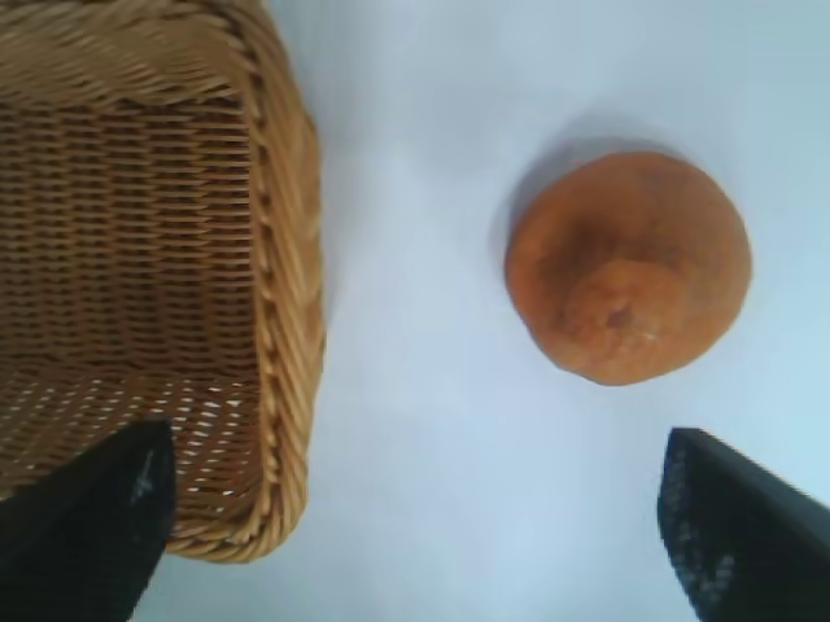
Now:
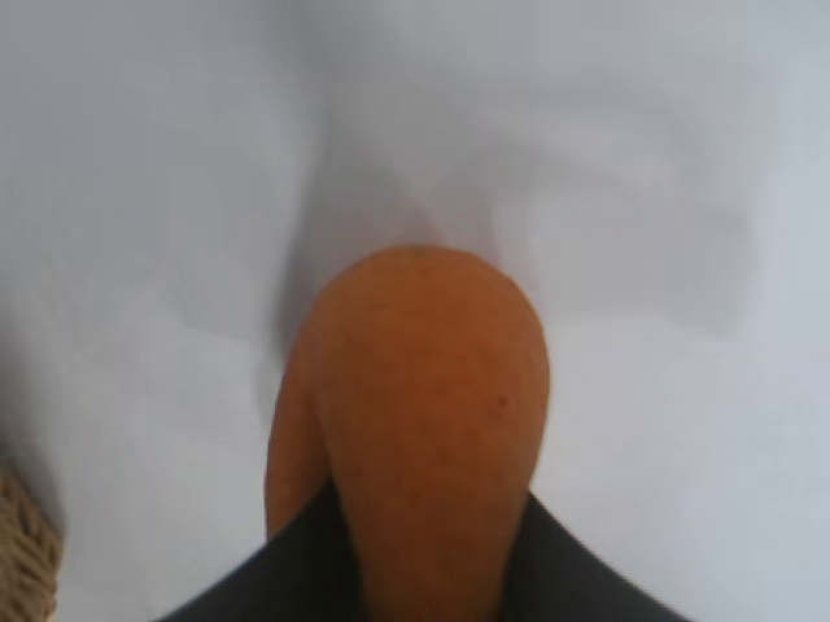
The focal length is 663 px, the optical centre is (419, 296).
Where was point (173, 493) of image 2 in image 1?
[421, 307]
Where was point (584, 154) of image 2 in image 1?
[739, 130]
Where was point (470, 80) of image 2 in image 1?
[691, 82]
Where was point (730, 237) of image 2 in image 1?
[803, 188]
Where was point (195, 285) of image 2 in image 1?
[496, 169]
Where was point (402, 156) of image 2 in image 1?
[643, 114]
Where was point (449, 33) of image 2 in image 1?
[687, 56]
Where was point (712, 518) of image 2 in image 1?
[760, 365]
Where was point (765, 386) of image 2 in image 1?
[806, 279]
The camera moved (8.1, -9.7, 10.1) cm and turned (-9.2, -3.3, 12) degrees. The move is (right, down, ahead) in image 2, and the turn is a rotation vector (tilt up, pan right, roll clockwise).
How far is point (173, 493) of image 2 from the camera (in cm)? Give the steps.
In image 1: (421, 307)
Lens distortion: small
Without the rotation = (421, 307) rotated by (9.2, 3.3, -12) degrees = (450, 196)
Parallax in y = 196 - 493 = -297 px
Pixels from centre = 196 - 296 = -100 px
Depth = (focal length · move down - pixels from centre · move ahead) / parallax = (663 · (-9.7) - (-100) · 10.1) / (-297) = (-6431.1 - (-1010)) / (-297) = -5421.1 / (-297) = 18.3 cm
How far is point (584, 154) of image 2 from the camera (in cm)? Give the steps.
In image 1: (739, 130)
Lens distortion: small
Without the rotation = (739, 130) rotated by (9.2, 3.3, -12) degrees = (752, -70)
Parallax in y = -70 - 154 = -224 px
Pixels from centre = -70 - 296 = -366 px
Depth = (focal length · move down - pixels from centre · move ahead) / parallax = (663 · (-9.7) - (-366) · 10.1) / (-224) = (-6431.1 - (-3696.6)) / (-224) = -2734.5 / (-224) = 12.2 cm
